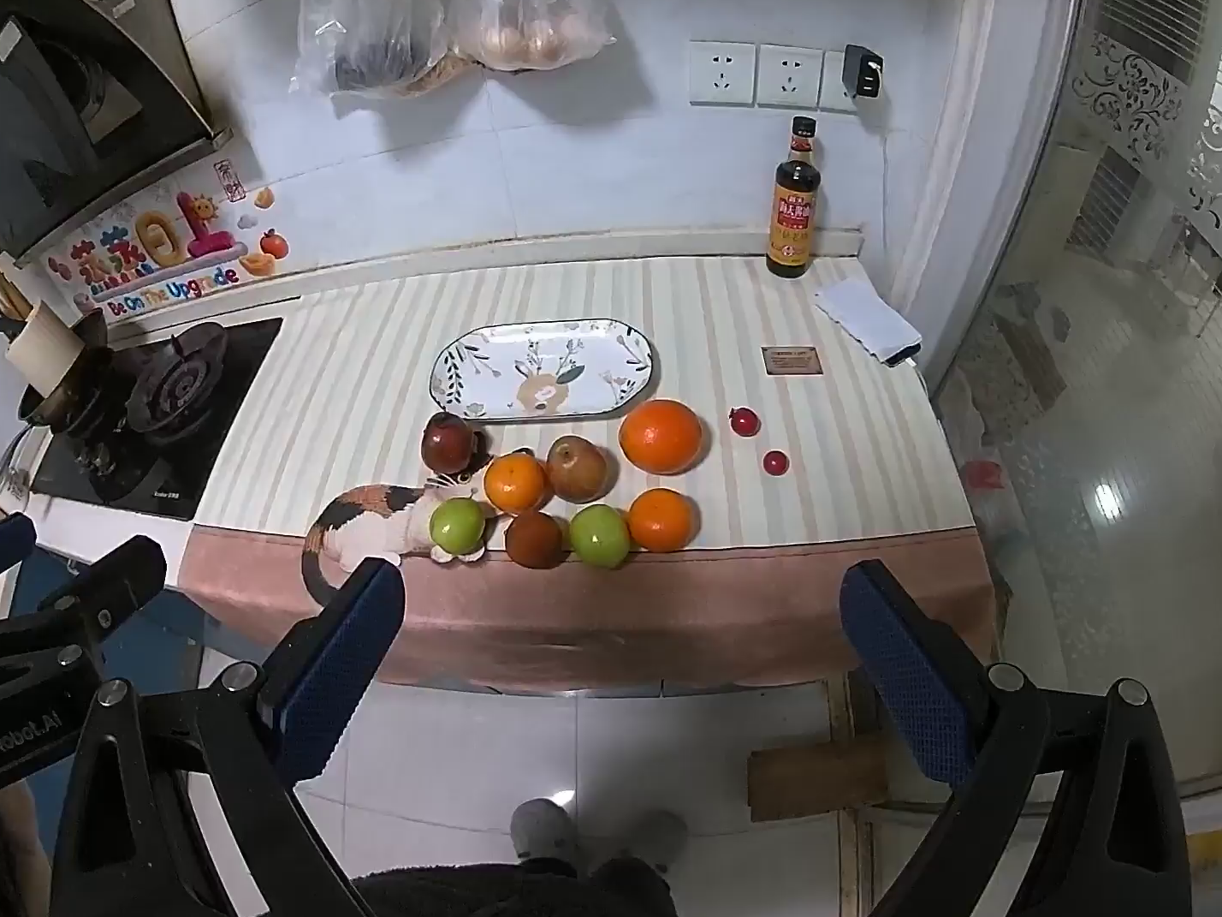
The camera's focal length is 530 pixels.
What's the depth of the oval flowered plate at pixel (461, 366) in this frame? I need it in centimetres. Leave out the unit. 67.4
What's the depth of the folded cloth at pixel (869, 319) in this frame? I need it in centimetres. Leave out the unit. 67.8
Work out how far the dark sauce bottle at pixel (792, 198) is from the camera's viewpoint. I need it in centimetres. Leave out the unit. 65.5
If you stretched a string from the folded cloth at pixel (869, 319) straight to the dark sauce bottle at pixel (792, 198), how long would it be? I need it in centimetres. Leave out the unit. 19.9
